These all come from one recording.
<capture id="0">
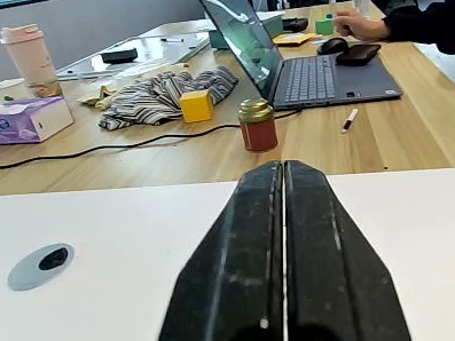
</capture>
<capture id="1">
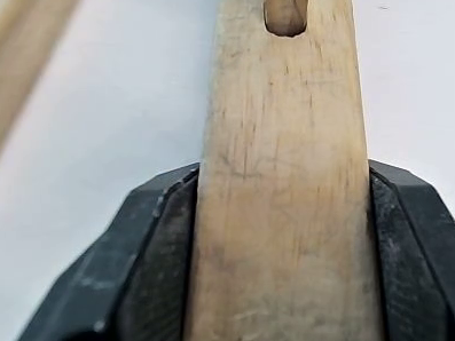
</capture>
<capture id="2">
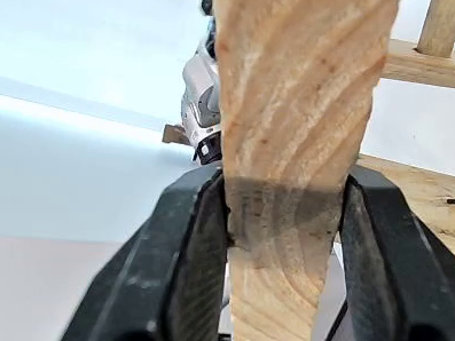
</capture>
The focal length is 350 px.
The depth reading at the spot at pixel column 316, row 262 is 97 millimetres.
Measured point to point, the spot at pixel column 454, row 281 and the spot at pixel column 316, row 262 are 44 millimetres apart.
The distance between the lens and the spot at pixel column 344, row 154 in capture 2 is 75 millimetres.
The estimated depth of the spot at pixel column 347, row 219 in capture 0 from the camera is 65 millimetres.
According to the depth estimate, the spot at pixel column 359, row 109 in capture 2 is 70 millimetres from the camera.
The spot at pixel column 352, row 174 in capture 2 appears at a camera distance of 81 millimetres.
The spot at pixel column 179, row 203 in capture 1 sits 77 millimetres from the camera.
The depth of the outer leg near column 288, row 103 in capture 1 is 87 millimetres.
